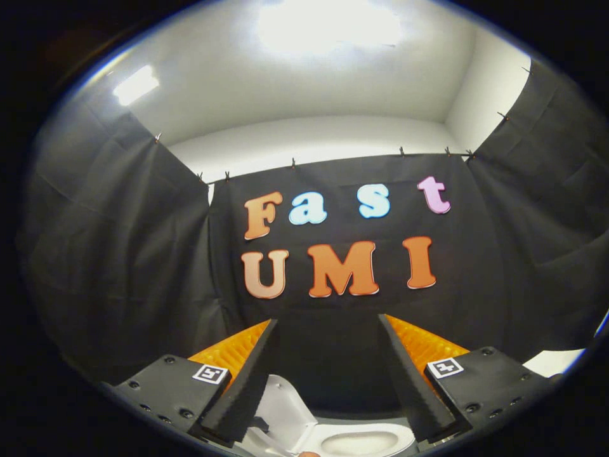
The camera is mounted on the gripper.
Euclidean the spot at pixel x=488, y=218–the white ceiling @ x=295, y=95: 9.1ft.
Euclidean the spot at pixel x=380, y=153–the spot at pixel x=434, y=160: 1.4ft.
Euclidean the spot at pixel x=324, y=98–the spot at pixel x=377, y=302: 9.6ft.
Euclidean the spot at pixel x=407, y=155–the spot at pixel x=273, y=139: 5.5ft.
camera depth of the white ceiling @ x=295, y=95: 7.6ft.
range to the spot at pixel x=377, y=302: 3.0ft.
depth reading for the spot at pixel x=434, y=160: 4.3ft.
